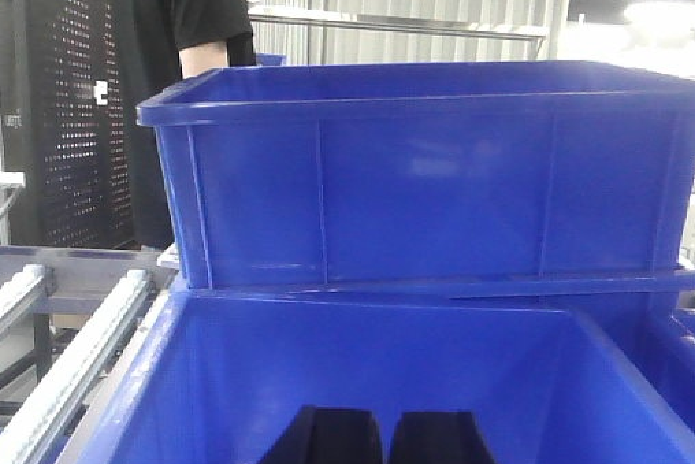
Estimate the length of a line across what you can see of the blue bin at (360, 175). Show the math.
Real size ≈ 42.6 cm
Endpoints: (167, 180), (694, 167)
Size in pixels = √((694 − 167)² + (180 − 167)²) = 527 px
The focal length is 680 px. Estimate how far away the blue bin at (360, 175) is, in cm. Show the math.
Distance from the camera = focal length × real size / size in pixels = 680 × 42.6 / 527 = 55.0 cm
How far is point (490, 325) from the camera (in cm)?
57.1
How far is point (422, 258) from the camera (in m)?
0.579
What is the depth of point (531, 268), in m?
0.588
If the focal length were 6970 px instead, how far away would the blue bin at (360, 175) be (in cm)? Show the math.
Distance from the camera = focal length × real size / size in pixels = 6970 × 42.6 / 527 = 563.4 cm
